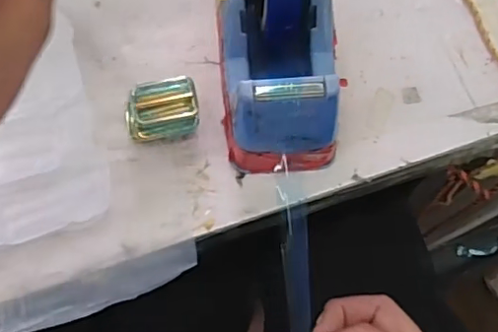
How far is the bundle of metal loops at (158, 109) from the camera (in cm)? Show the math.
Edges: (125, 110), (199, 110)
Physical size ≈ 5.1 cm
Size in pixels = 199 − 125 = 74 px
Focal length ≈ 560 px
Depth = focal length × physical size ÷ size in pixels = 560 × 5.1 ÷ 74 = 38.6 cm
